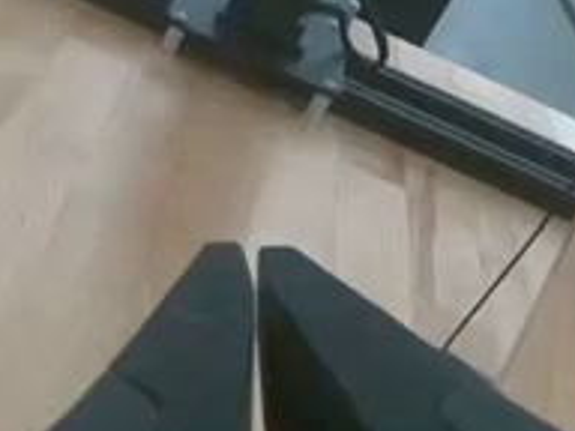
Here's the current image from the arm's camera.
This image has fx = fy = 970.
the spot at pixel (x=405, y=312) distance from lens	52.9 cm
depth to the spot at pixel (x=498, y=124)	74.8 cm
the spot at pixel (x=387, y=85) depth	71.7 cm
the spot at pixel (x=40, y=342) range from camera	38.7 cm
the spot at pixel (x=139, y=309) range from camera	43.2 cm
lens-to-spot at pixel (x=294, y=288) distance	9.3 cm
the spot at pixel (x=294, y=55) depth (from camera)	65.7 cm
